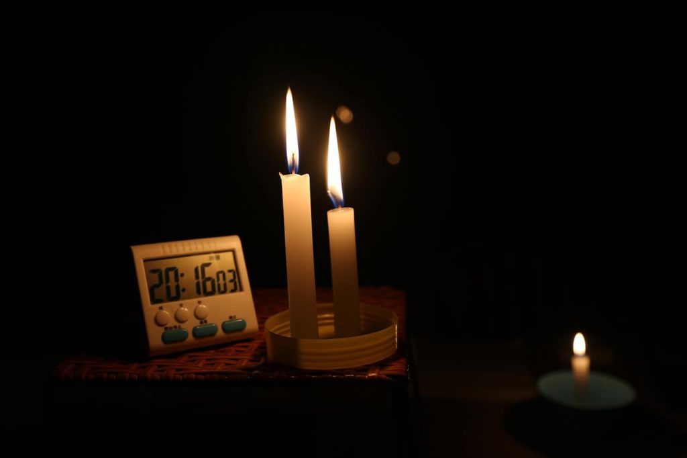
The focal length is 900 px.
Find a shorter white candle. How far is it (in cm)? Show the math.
Location: (341, 246)
Edge pixels: (333, 116), (349, 335)
Span in the image = sqrt((349 - 333)**2 + (335 - 116)**2) = 220 px
Actual span ~ 13.9 cm
Distance from the camera = focal length * actual span / span in the image = 900 * 13.9 / 220 = 56.9 cm
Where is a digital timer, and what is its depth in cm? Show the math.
Location: (194, 293)
Edge pixels: (137, 270), (256, 318)
Span in the image = sqrt((256 - 137)**2 + (318 - 270)**2) = 128 px
Actual span ~ 9.1 cm
Distance from the camera = focal length * actual span / span in the image = 900 * 9.1 / 128 = 64.0 cm
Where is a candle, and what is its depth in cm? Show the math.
Location: (297, 238)
Edge pixels: (289, 88), (306, 338)
Span in the image = sqrt((306 - 289)**2 + (338 - 88)**2) = 251 px
Actual span ~ 15.9 cm
Distance from the camera = focal length * actual span / span in the image = 900 * 15.9 / 251 = 57.0 cm
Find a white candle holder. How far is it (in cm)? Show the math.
Location: (332, 345)
Edge pixels: (267, 345), (396, 334)
Span in the image = sqrt((396 - 267)**2 + (345 - 334)**2) = 129 px
Actual span ~ 8.2 cm
Distance from the camera = focal length * actual span / span in the image = 900 * 8.2 / 129 = 57.2 cm
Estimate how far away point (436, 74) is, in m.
0.841
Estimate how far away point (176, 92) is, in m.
0.843
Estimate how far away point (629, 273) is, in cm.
87.0
